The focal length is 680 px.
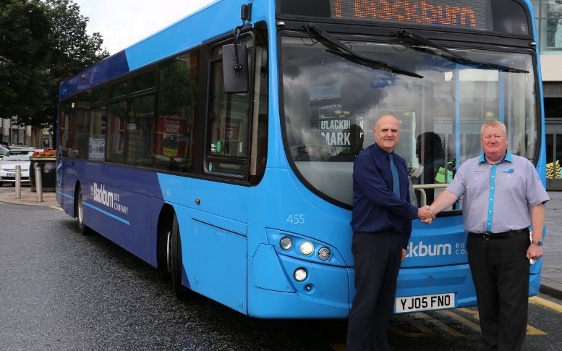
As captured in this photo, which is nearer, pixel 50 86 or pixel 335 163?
pixel 335 163

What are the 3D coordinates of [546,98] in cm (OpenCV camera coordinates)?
(962, -278, 2442)

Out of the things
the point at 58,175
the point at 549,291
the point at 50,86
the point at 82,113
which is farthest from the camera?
the point at 50,86

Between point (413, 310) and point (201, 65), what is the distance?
2683 mm

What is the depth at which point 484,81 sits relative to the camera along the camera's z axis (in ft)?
16.3

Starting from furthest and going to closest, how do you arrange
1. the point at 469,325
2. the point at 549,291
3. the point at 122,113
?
the point at 122,113
the point at 549,291
the point at 469,325

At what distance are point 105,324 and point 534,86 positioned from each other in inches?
157

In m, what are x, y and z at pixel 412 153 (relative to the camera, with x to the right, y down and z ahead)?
(0.92, -0.16, 4.77)

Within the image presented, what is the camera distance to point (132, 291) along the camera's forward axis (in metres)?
7.20

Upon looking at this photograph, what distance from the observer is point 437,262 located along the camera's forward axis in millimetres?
4711

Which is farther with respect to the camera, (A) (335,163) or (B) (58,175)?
(B) (58,175)

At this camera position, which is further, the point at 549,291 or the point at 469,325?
the point at 549,291

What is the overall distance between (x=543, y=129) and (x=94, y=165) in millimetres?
6743

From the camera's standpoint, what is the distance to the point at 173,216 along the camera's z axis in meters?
6.43

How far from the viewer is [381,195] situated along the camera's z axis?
13.4ft

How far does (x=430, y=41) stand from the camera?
15.5 feet

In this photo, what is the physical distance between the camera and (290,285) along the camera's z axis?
14.4 feet

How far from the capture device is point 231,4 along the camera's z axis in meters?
5.21

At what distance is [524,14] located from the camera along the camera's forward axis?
5.25 metres

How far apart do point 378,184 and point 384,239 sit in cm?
37

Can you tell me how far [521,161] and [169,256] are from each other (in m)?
3.68

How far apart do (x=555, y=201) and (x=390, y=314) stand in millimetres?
16240

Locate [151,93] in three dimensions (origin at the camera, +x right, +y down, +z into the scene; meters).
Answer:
(-1.38, -0.87, 7.30)
